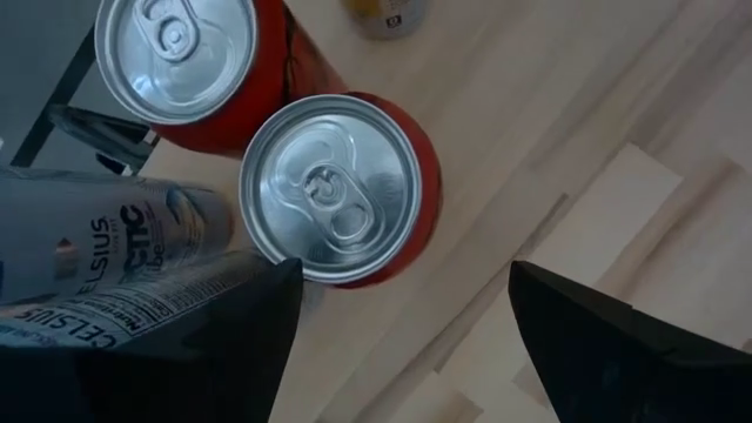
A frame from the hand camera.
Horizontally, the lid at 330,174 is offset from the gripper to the left.
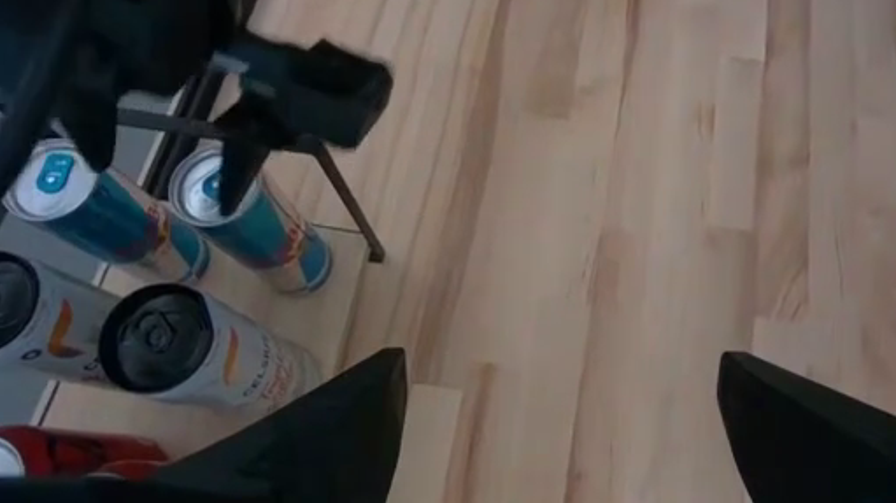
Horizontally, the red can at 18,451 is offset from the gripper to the left.
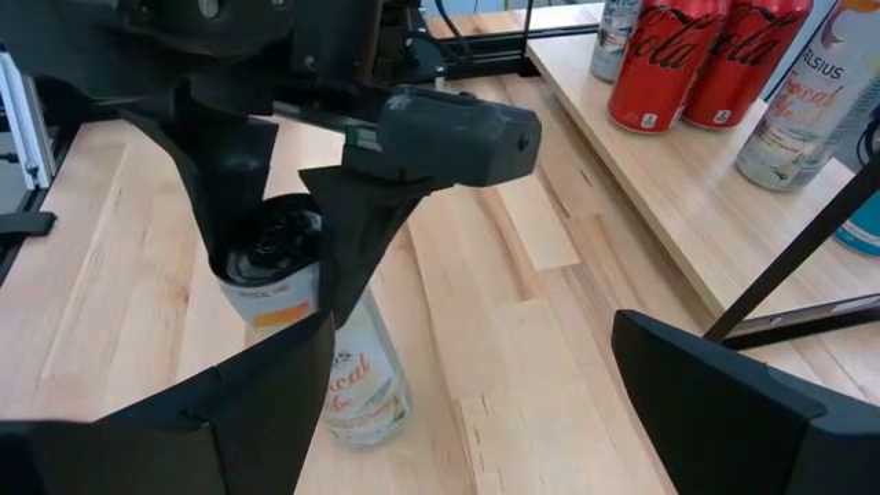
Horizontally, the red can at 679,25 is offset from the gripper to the right.
